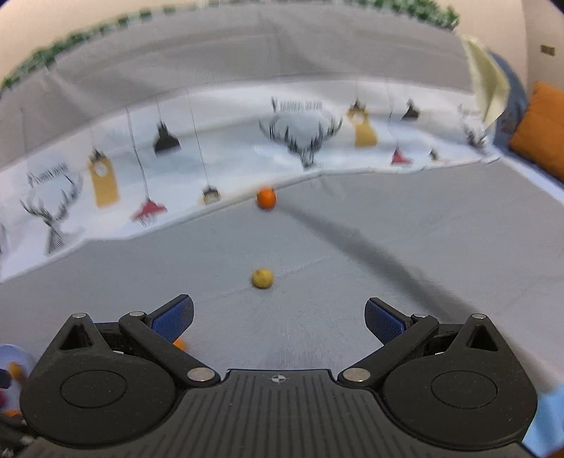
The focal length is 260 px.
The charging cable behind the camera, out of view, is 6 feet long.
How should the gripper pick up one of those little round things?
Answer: Gently, without squeezing hard
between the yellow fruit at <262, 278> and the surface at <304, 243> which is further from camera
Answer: the surface at <304, 243>
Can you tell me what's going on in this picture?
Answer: Two black gripper fingers reach over a grey cloth-like surface with a festive printed border and a few small round orange-coloured objects on it.
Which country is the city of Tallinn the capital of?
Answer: Estonia
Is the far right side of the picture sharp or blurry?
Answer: Quite blurry
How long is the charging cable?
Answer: The charging cable is 6 feet long.
